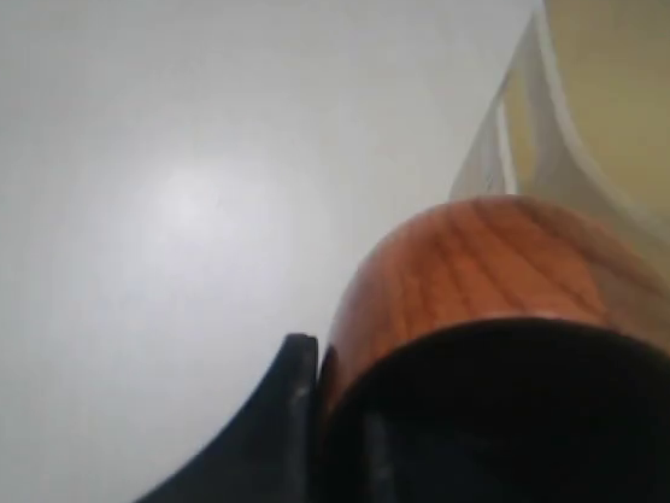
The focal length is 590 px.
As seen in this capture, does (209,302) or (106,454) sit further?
(209,302)

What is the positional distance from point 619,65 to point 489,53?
0.694 feet

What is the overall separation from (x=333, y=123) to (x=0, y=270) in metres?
0.241

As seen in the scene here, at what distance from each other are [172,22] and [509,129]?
0.981ft

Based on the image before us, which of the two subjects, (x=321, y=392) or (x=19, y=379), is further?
(x=19, y=379)

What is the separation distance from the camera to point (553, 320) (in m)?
0.082

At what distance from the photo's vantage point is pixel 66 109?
39.4cm

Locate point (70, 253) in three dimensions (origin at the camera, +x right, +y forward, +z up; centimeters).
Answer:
(-14.8, 33.5, -0.1)

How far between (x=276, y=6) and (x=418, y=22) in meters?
0.136

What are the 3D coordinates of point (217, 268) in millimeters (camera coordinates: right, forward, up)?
(-69, 351, -10)

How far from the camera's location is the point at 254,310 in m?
0.341

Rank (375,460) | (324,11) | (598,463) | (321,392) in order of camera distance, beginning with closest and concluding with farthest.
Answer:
(375,460) → (321,392) → (598,463) → (324,11)

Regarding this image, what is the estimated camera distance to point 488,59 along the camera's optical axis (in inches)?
21.41

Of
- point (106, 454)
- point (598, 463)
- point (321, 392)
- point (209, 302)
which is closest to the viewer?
point (321, 392)

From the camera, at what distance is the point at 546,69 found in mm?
271

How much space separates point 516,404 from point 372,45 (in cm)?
44.0

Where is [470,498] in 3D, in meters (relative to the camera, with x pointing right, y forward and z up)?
(0.015, 0.067, -0.027)

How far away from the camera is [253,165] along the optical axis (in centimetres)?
40.3

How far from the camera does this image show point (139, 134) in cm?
39.5

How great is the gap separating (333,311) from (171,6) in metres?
0.302

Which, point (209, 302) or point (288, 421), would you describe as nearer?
point (288, 421)

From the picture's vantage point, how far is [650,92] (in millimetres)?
365

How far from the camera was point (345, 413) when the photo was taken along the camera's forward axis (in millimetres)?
91
